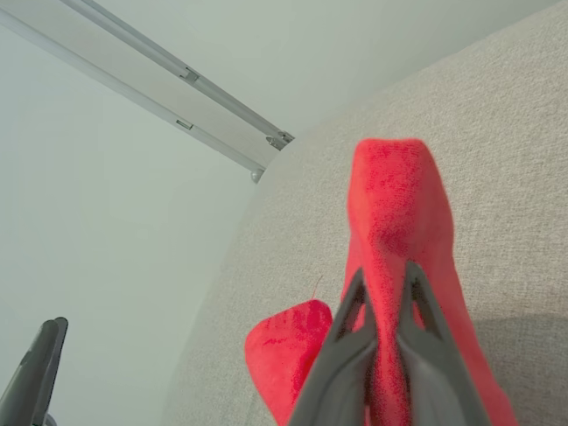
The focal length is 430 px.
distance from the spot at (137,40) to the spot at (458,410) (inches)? 42.4 inches.
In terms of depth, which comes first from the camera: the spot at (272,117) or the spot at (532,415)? The spot at (532,415).
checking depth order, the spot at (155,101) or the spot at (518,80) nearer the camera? The spot at (518,80).
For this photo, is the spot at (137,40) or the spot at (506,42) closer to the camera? The spot at (506,42).
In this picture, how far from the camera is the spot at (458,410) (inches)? 2.3 inches.
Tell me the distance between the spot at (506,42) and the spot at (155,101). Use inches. 34.0 inches.
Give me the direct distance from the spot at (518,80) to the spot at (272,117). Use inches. 34.1 inches.
